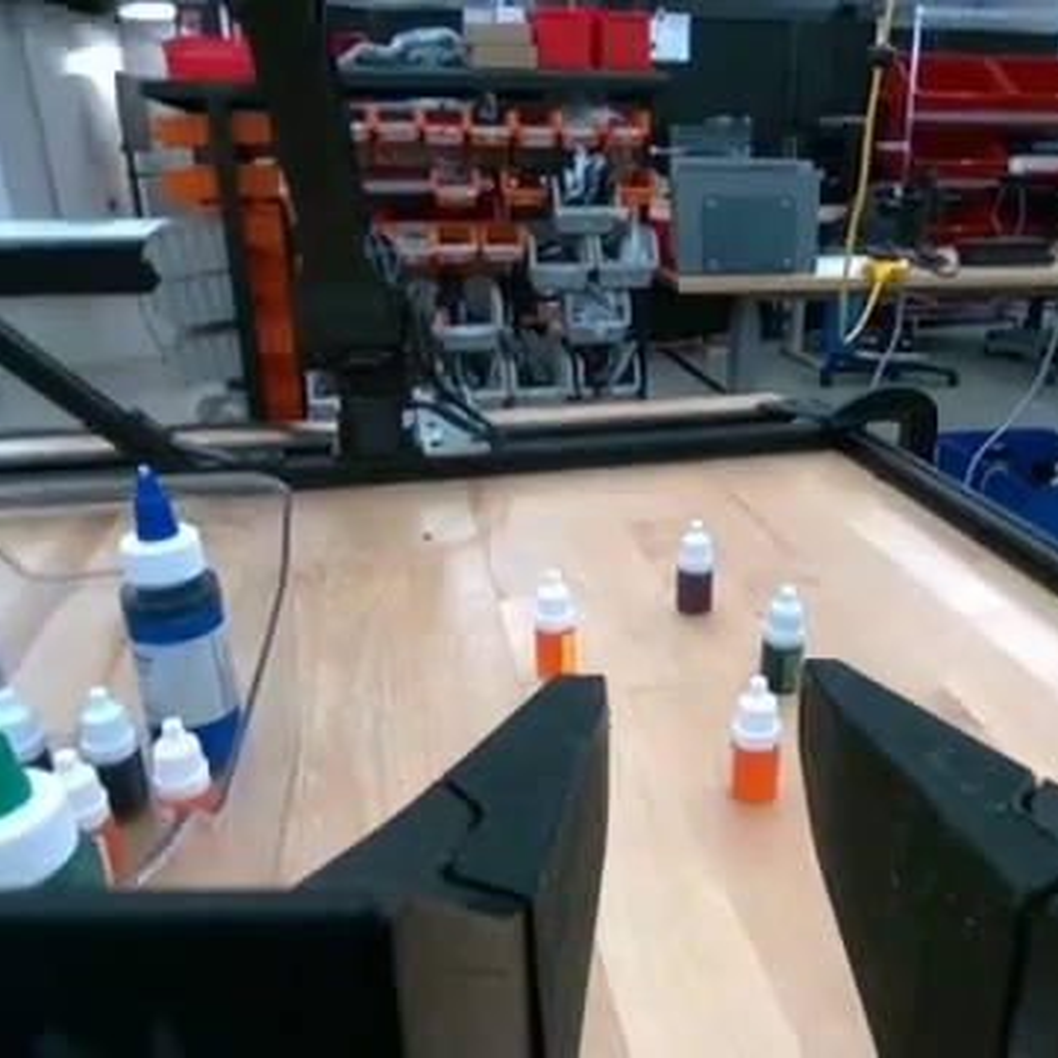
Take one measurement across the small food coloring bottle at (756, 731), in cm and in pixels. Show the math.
Physical size ~ 4.7 cm
Edge pixels: (756, 677), (756, 803)
Size in the image = 803 - 677 = 126 px
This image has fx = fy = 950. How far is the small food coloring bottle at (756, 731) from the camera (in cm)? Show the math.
Distance = focal length * physical size / size in the image = 950 * 4.7 / 126 = 35.4 cm
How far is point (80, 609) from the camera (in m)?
0.51
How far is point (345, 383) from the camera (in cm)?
67.6
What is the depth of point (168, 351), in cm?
262.7
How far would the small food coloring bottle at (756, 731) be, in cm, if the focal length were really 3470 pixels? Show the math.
Distance = focal length * physical size / size in the image = 3470 * 4.7 / 126 = 129.4 cm
